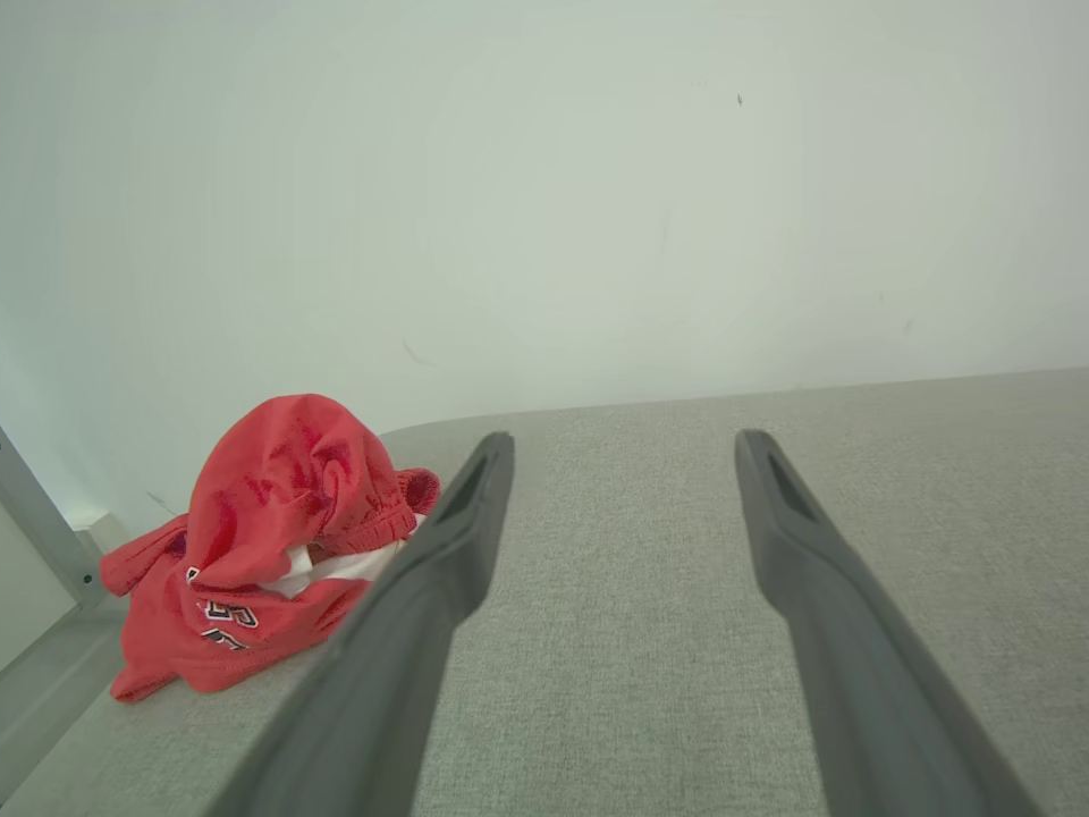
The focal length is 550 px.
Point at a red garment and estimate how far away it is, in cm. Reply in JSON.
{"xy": [297, 486], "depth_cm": 28.7}
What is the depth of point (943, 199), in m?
0.57
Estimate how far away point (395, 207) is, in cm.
60.9
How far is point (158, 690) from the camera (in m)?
0.29
